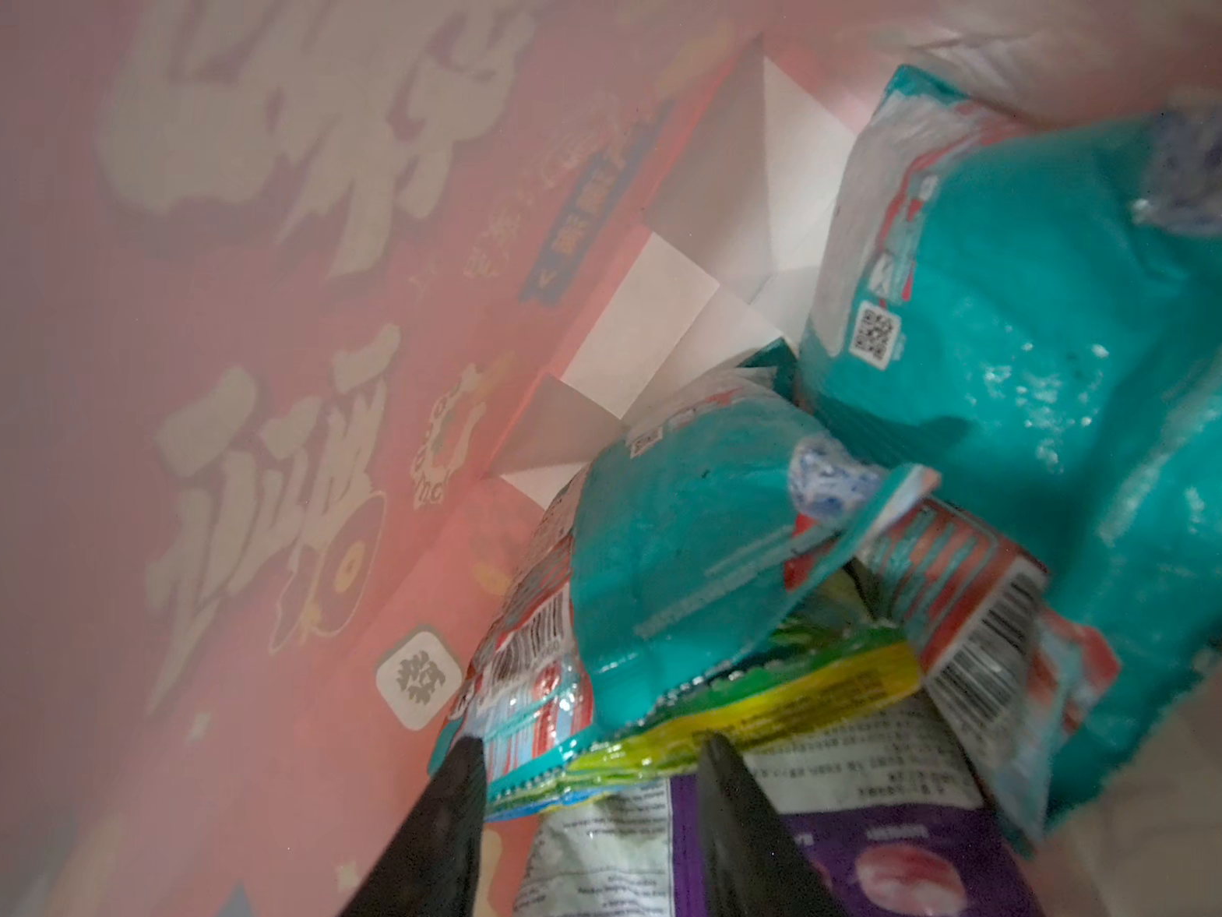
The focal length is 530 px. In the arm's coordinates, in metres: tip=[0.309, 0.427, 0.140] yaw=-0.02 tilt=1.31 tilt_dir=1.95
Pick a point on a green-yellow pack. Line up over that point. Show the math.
Green-yellow pack: at (773, 706)
Where the gripper would land: (795, 781)
Gap right in the picture ≈ 0.012 m (measured parallel to the ground, though from here the point appears left of the landing spot)
Gap up in the picture ≈ 0.010 m
Picture right, in the arm's axes = (cos(yaw), sin(yaw)) = (cos(-0.02), sin(-0.02)) = (1.000, -0.020)
Picture up, in the arm's axes = (-sin(yaw), cos(yaw)) = (0.020, 1.000)
Move = gap right × picture right + gap up × picture up = 0.012 × (1.000, -0.020) + 0.010 × (0.020, 1.000) = (0.012, 0.010) m
Target = tip + move = (0.309, 0.427) + (0.012, 0.010) = (0.321, 0.437) m
Length of the move = √(0.012² + 0.010²) = 0.016 m
Already lined up (within 0.02 m)? 0.016 < 0.02, so yes
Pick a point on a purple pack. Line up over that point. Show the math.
Purple pack: at (856, 866)
Where the gripper would land: (795, 781)
Gap right in the picture ≈ 0.008 m
Gap up in the picture ≈ -0.015 m
Picture right, in the arm's axes = (cos(yaw), sin(yaw)) = (cos(-0.02), sin(-0.02)) = (1.000, -0.020)
Picture up, in the arm's axes = (-sin(yaw), cos(yaw)) = (0.020, 1.000)
Move = gap right × picture right + gap up × picture up = 0.008 × (1.000, -0.020) + (-0.015) × (0.020, 1.000) = (0.008, -0.015) m
Target = tip + move = (0.309, 0.427) + (0.008, -0.015) = (0.317, 0.412) m
Length of the move = √(0.008² + (-0.015)²) = 0.017 m
Already lined up (within 0.02 m)? 0.017 < 0.02, so yes
